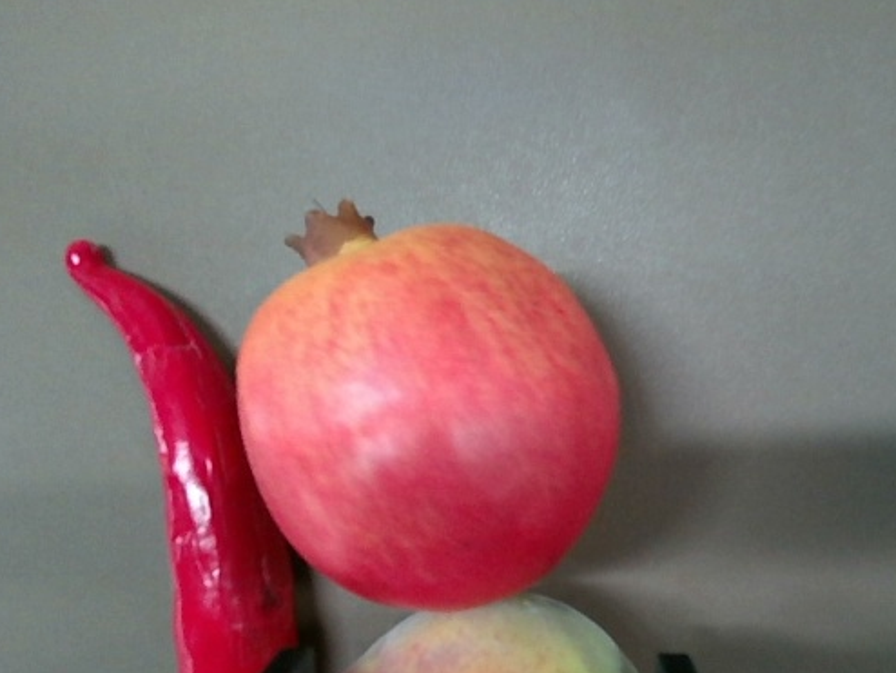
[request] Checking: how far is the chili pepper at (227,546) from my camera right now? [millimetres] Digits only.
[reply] 189
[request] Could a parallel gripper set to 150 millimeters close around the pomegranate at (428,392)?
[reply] Yep
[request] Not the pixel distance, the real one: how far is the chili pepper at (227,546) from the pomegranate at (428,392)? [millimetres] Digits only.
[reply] 105
